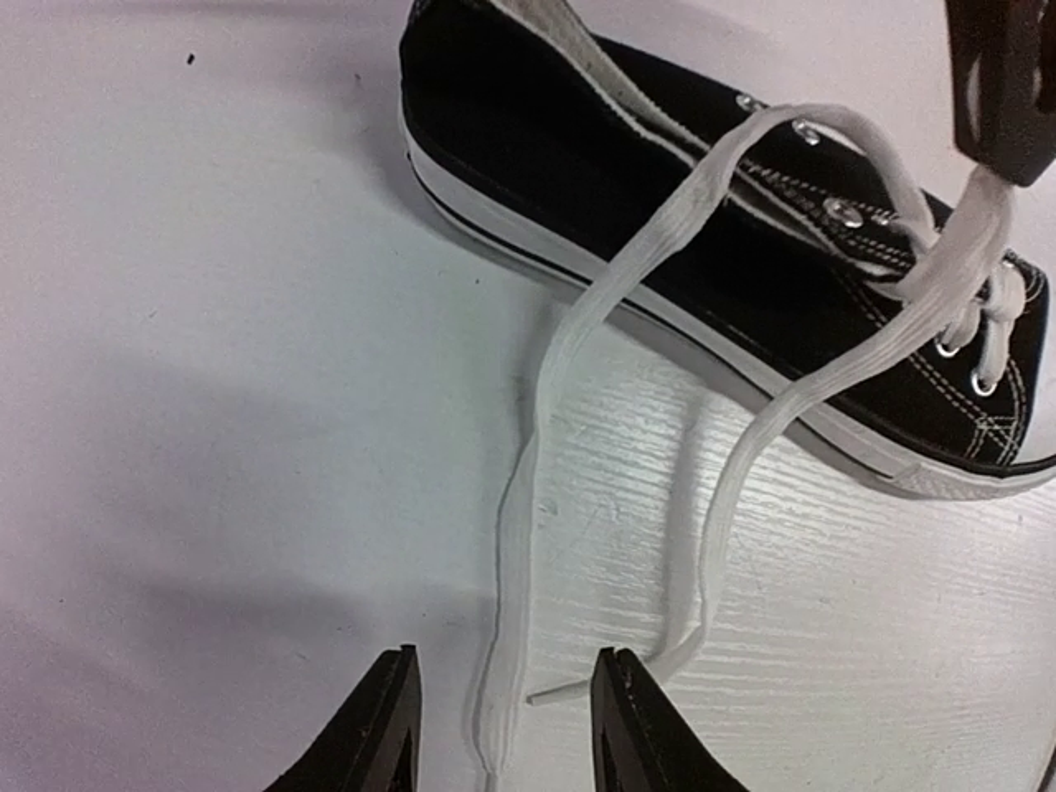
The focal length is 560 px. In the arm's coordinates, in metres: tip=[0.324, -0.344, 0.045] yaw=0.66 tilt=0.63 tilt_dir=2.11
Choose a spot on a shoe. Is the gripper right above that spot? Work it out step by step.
Shoe: at (551, 132)
Going straight down, the gripper lands at: (502, 617)
Offset right in the image ~ 0.009 m
Offset up in the image ~ 0.111 m
Image right, in the arm's axes = (cos(yaw), sin(yaw)) = (cos(0.66), sin(0.66)) = (0.790, 0.613)
Image up, in the arm's axes = (-sin(yaw), cos(yaw)) = (-0.613, 0.790)
Move = offset right * image right + offset up * image up = 0.009 * (0.790, 0.613) + 0.111 * (-0.613, 0.790) = (-0.061, 0.093) m
Goal = tip + move = (0.324, -0.344) + (-0.061, 0.093) = (0.263, -0.251) m
Length of the move = sqrt((-0.061)**2 + 0.093**2) = 0.111 m
Lined up (within 0.02 m)? 0.111 >= 0.02, so no
